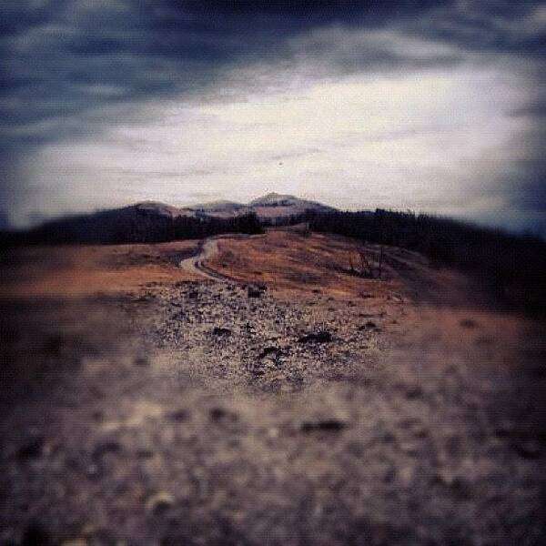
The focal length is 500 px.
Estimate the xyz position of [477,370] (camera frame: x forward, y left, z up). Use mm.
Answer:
(4598, -1867, -894)

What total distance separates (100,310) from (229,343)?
33.7 inches

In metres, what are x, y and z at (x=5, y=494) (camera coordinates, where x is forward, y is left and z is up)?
(4.99, 2.65, -2.20)

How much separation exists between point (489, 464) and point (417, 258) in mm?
3455

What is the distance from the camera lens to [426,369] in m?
4.70

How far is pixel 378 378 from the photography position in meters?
4.43

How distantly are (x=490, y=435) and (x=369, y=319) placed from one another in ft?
10.6

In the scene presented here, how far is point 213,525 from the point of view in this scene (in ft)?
15.3

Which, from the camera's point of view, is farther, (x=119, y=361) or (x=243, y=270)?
(x=119, y=361)

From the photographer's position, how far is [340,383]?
155 inches

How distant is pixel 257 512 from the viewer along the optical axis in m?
4.68

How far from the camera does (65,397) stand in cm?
586

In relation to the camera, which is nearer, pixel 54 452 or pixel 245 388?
pixel 245 388

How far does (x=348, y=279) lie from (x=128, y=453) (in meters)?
3.66

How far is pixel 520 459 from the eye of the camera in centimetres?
513

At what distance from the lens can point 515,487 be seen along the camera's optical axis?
4.91 metres

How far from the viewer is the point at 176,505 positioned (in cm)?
481

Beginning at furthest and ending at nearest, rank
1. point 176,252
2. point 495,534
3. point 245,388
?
point 495,534 > point 245,388 > point 176,252

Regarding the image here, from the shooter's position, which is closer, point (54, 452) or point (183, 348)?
point (183, 348)

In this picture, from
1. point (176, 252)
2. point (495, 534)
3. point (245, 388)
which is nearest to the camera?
point (176, 252)

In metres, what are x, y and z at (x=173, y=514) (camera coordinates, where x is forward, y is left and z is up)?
(4.75, 0.94, -2.28)

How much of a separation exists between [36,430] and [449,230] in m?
5.05

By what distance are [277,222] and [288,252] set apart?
0.21 meters
